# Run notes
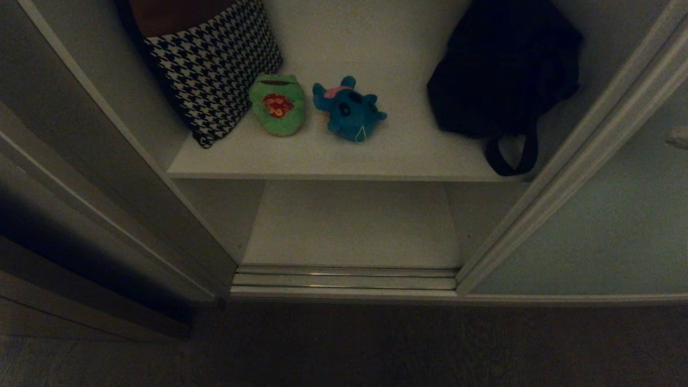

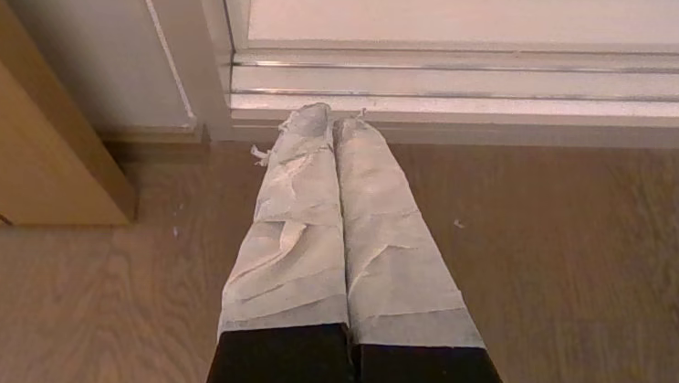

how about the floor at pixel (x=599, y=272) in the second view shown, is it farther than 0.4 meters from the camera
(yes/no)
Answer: yes
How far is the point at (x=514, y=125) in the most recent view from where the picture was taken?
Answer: 0.785 meters
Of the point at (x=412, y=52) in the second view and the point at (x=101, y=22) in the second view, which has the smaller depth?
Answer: the point at (x=101, y=22) in the second view
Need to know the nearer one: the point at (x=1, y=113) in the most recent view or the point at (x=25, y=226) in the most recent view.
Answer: the point at (x=1, y=113) in the most recent view
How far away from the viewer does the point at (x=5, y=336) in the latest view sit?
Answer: 0.686 meters
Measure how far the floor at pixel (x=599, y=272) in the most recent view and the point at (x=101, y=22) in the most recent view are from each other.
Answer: 0.635 meters
